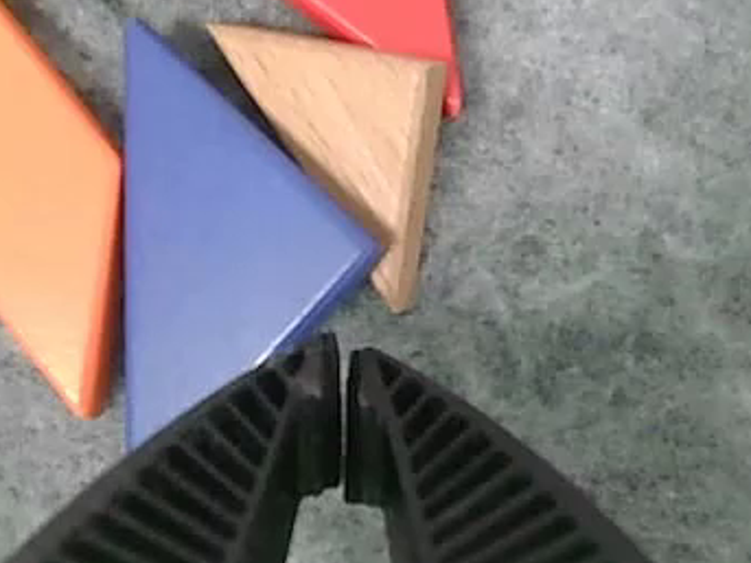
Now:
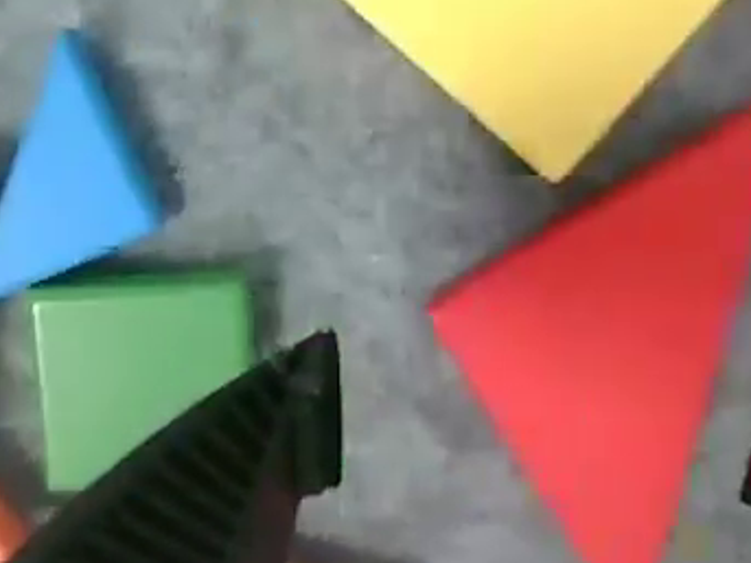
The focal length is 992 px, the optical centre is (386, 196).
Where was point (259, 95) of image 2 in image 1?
out of view
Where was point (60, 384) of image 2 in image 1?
out of view
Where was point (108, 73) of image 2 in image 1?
out of view
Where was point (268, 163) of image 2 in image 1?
out of view
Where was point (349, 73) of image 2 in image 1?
out of view
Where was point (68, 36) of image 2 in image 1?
out of view
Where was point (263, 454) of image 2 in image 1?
on the gripper
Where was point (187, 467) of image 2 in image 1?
on the gripper
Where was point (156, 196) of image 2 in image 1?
out of view
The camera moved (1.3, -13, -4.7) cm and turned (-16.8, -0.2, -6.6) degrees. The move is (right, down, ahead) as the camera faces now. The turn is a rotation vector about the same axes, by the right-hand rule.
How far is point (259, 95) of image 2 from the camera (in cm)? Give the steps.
Match in image 1: out of view, so can't triangulate
Depth by eye ≈ 16.3 cm
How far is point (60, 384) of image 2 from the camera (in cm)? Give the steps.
Match in image 1: out of view, so can't triangulate
Depth by eye ≈ 16.2 cm
